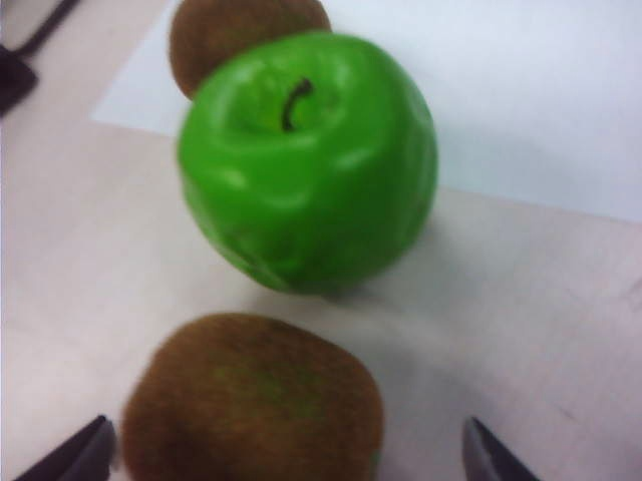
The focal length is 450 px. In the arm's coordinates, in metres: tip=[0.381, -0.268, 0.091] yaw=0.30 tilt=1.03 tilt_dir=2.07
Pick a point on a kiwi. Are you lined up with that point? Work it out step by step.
Kiwi: pixel (246, 396)
Going straight down, the gripper lands at: (302, 429)
Gap right in the picture ≈ -0.012 m
Gap up in the picture ≈ 0.007 m
Picture right, in the arm's axes = (cos(yaw), sin(yaw)) = (cos(0.30), sin(0.30)) = (0.955, 0.296)
Picture up, in the arm's axes = (-sin(yaw), cos(yaw)) = (-0.296, 0.955)
Move = gap right * picture right + gap up * picture up = -0.012 * (0.955, 0.296) + 0.007 * (-0.296, 0.955) = (-0.014, 0.003) m
Target = tip + move = (0.381, -0.268) + (-0.014, 0.003) = (0.367, -0.265) m
Distance to move = sqrt((-0.014)^2 + 0.003^2) = 0.014 m
Lined up (within 0.02 m)? 0.014 < 0.02, so yes
